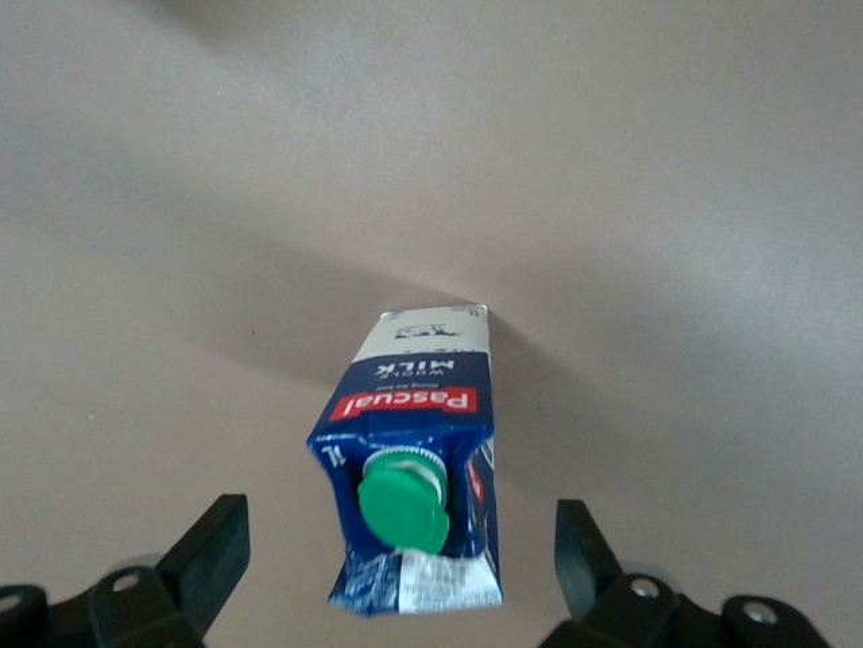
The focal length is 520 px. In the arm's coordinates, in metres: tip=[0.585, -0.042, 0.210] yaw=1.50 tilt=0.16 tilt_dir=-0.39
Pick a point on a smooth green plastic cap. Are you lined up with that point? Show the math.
Smooth green plastic cap: pixel (401, 500)
Spot straight below the gripper: (406, 508)
Offset right in the image ~ -0.002 m
Offset up in the image ~ 0.002 m
Image right, in the arm's axes = (cos(yaw), sin(yaw)) = (cos(1.50), sin(1.50)) = (0.071, 0.997)
Image up, in the arm's axes = (-sin(yaw), cos(yaw)) = (-0.997, 0.071)
Move = offset right * image right + offset up * image up = -0.002 * (0.071, 0.997) + 0.002 * (-0.997, 0.071) = (-0.002, -0.002) m
Goal = tip + move = (0.585, -0.042) + (-0.002, -0.002) = (0.583, -0.044) m
Length of the move = sqrt((-0.002)**2 + (-0.002)**2) = 0.003 m
Lined up (within 0.02 m)? 0.003 < 0.02, so yes
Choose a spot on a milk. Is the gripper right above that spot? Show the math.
Milk: pixel (418, 459)
Spot straight below the gripper: (406, 508)
Offset right in the image ~ 0.003 m
Offset up in the image ~ 0.012 m
Image right, in the arm's axes = (cos(yaw), sin(yaw)) = (cos(1.50), sin(1.50)) = (0.071, 0.997)
Image up, in the arm's axes = (-sin(yaw), cos(yaw)) = (-0.997, 0.071)
Move = offset right * image right + offset up * image up = 0.003 * (0.071, 0.997) + 0.012 * (-0.997, 0.071) = (-0.012, 0.004) m
Goal = tip + move = (0.585, -0.042) + (-0.012, 0.004) = (0.573, -0.038) m
Length of the move = sqrt((-0.012)**2 + 0.004**2) = 0.013 m
Lined up (within 0.02 m)? 0.013 < 0.02, so yes
